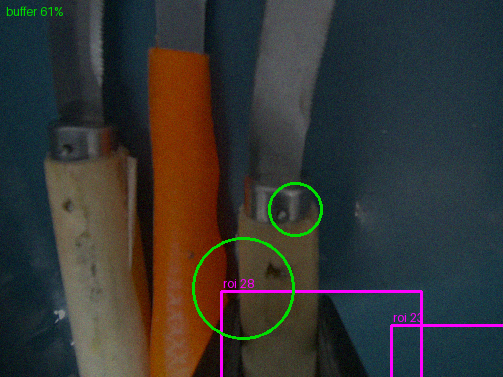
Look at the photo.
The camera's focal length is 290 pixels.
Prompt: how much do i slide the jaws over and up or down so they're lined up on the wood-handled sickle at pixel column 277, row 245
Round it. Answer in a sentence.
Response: Move the gripper 0.00 m left and 0.04 m up.

